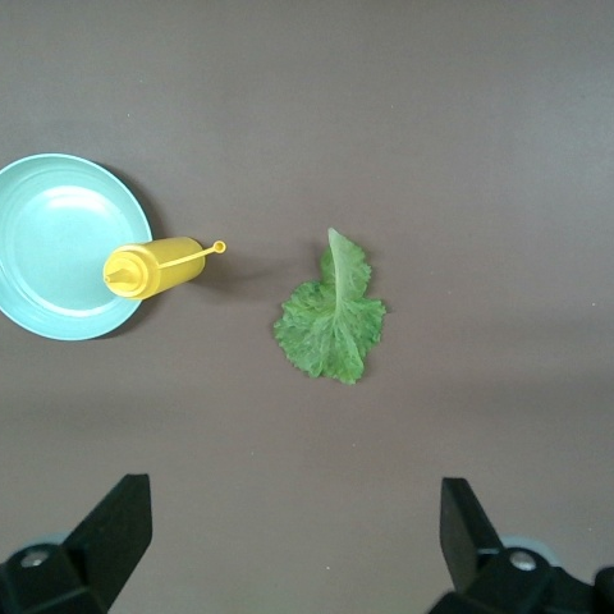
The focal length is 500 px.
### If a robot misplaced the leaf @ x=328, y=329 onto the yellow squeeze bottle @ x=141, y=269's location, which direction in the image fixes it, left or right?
right

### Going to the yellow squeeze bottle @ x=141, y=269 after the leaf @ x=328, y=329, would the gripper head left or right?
left

